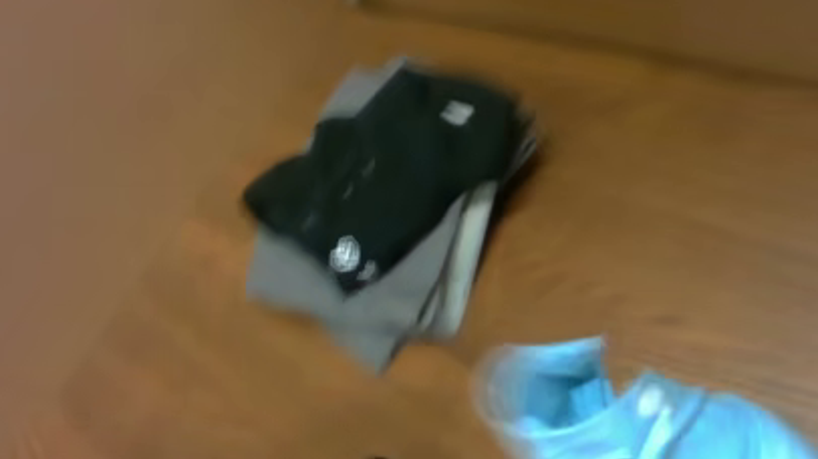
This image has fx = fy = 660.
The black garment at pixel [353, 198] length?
Around 23.1 centimetres long.
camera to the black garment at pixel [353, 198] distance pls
Roughly 61.0 centimetres.
